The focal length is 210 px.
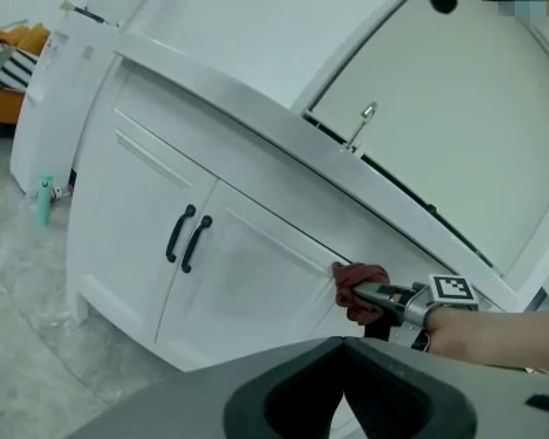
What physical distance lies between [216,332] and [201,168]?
1.055 feet

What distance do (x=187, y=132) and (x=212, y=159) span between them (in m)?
0.066

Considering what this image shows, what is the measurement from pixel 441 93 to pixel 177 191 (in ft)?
3.711

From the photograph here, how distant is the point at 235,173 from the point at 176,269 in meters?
0.219

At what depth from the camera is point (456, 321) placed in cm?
16.7

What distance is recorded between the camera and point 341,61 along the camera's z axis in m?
0.780

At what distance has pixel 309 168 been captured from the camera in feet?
0.972

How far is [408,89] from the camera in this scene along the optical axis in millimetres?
745

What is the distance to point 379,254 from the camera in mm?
309

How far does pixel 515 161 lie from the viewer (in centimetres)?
62.5

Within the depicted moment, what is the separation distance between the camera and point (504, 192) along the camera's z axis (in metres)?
0.669

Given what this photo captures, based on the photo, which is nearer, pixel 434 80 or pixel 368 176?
pixel 368 176

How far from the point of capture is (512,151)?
24.55 inches

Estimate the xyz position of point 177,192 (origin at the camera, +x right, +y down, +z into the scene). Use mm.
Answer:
(-169, -47, 366)

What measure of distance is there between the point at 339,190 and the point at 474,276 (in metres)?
0.285

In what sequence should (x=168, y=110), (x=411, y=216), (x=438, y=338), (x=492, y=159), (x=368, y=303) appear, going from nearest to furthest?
(x=438, y=338), (x=411, y=216), (x=368, y=303), (x=168, y=110), (x=492, y=159)

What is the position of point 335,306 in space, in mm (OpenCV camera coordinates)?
(106, 161, 347)

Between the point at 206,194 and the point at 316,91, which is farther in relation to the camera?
the point at 316,91

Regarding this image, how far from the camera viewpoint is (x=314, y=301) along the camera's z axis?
35.3 centimetres

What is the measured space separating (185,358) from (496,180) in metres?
1.478

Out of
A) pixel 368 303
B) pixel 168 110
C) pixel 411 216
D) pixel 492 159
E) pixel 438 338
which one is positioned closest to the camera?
pixel 438 338

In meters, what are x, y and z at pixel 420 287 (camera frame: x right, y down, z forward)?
(0.204, 0.097, 0.235)

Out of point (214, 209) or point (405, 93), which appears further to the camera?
point (405, 93)
